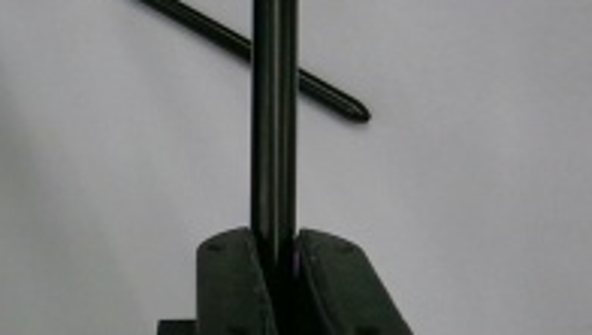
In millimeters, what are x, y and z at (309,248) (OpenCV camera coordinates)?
(2, 11, 92)

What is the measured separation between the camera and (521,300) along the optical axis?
0.206 metres

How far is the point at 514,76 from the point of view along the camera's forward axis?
234mm

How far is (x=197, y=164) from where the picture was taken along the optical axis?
22.6cm

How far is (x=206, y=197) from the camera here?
8.70 inches

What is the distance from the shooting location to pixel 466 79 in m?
0.234

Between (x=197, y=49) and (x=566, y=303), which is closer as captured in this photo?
(x=566, y=303)

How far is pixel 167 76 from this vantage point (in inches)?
9.39

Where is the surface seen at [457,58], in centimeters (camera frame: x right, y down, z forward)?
(5.4, -3.6, 23.7)

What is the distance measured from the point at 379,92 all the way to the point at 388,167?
28 mm

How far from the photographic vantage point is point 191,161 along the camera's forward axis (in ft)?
0.742

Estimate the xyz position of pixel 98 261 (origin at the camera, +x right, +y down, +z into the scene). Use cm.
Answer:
(-6.7, 3.1, 21.4)

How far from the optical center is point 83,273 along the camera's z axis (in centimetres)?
21.2

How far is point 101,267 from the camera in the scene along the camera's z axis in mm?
213

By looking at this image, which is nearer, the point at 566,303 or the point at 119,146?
the point at 566,303

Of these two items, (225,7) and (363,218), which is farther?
(225,7)

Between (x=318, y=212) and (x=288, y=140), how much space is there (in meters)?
0.130

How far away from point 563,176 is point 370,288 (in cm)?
15.5

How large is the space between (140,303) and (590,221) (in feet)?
0.472
